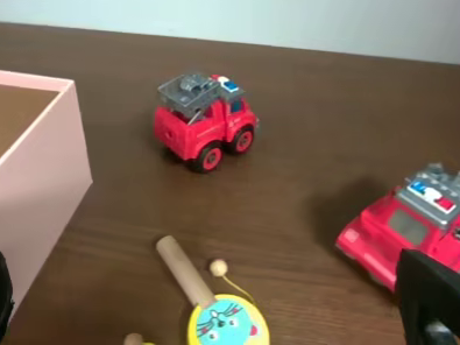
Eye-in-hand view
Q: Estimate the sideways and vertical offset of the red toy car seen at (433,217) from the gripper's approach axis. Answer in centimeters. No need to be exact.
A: It's 14 centimetres right and 6 centimetres down in the gripper's frame.
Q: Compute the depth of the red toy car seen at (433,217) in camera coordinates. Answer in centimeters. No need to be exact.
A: 22 centimetres or so.
